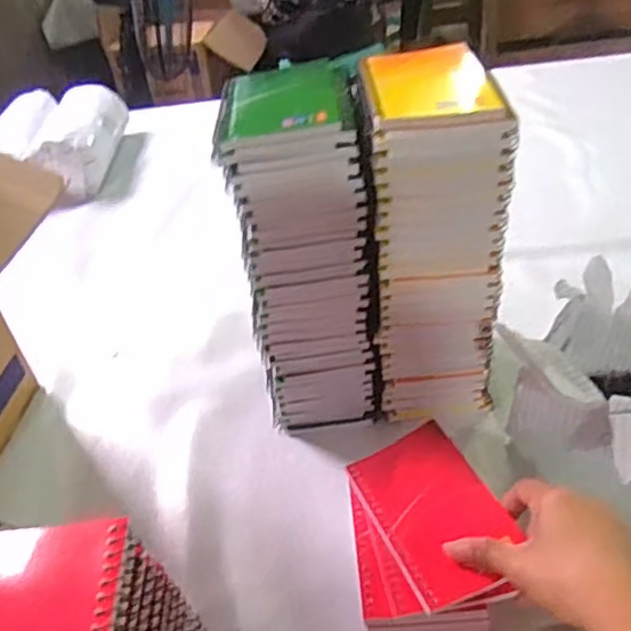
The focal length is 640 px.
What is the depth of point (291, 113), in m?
0.46
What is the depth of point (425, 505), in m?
0.45
